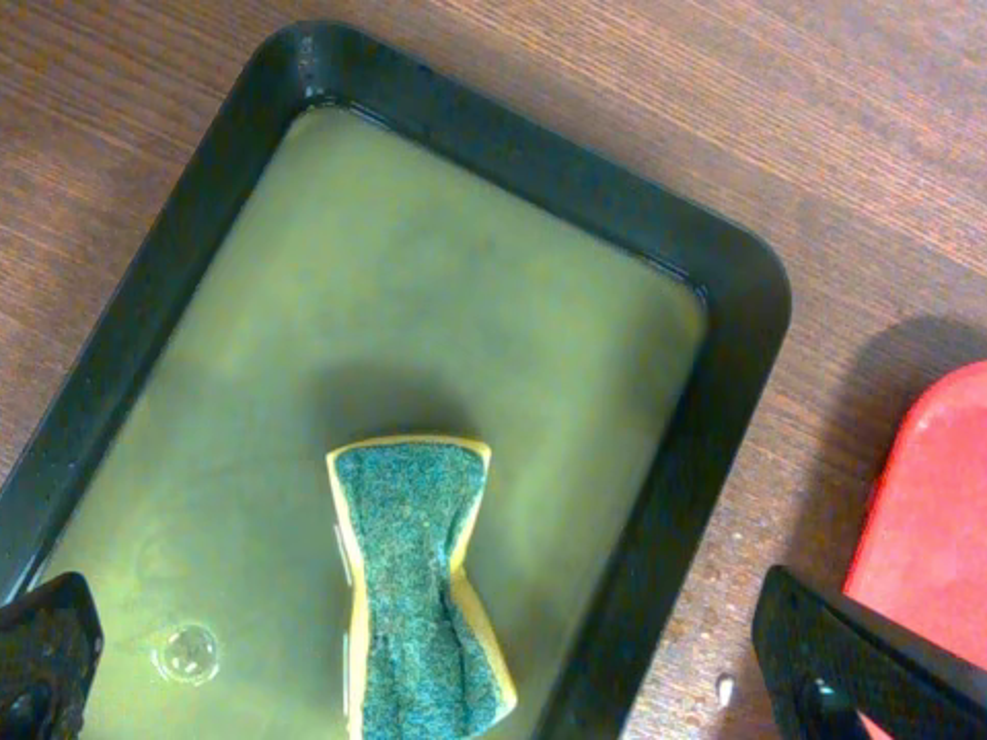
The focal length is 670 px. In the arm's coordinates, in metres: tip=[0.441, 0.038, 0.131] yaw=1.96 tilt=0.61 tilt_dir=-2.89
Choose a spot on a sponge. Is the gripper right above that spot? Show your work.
Sponge: pixel (432, 689)
Spot straight below the gripper: (393, 536)
Gap right in the picture ~ 0.013 m
Gap up in the picture ~ -0.045 m
Picture right, in the arm's axes = (cos(yaw), sin(yaw)) = (cos(1.96), sin(1.96)) = (-0.379, 0.925)
Picture up, in the arm's axes = (-sin(yaw), cos(yaw)) = (-0.925, -0.379)
Move = gap right * picture right + gap up * picture up = 0.013 * (-0.379, 0.925) + (-0.045) * (-0.925, -0.379) = (0.037, 0.029) m
Goal = tip + move = (0.441, 0.038) + (0.037, 0.029) = (0.478, 0.067) m
Length of the move = sqrt(0.037**2 + 0.029**2) = 0.047 m
Lined up (within 0.02 m)? 0.047 >= 0.02, so no
